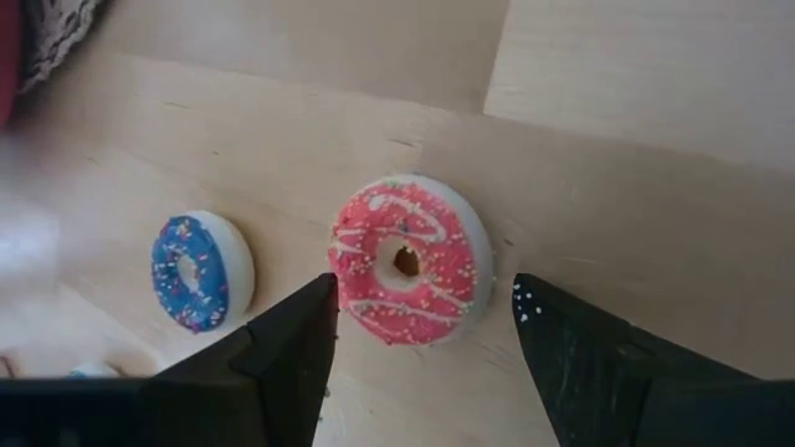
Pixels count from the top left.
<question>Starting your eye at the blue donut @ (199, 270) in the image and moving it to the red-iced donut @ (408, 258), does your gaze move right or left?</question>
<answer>right</answer>
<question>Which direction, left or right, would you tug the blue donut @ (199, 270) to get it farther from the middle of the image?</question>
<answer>left</answer>
